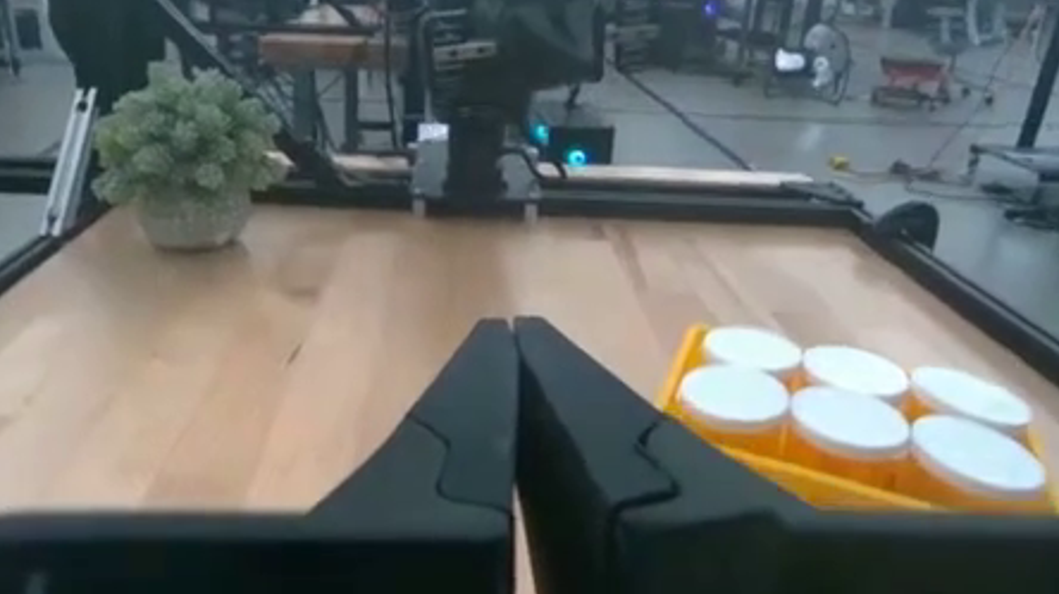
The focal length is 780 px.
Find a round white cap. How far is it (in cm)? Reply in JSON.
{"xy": [733, 397], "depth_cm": 33.4}
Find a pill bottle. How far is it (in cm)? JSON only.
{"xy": [850, 432], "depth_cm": 31.0}
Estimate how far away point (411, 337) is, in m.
0.518
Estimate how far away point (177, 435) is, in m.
0.406
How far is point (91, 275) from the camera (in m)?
0.588
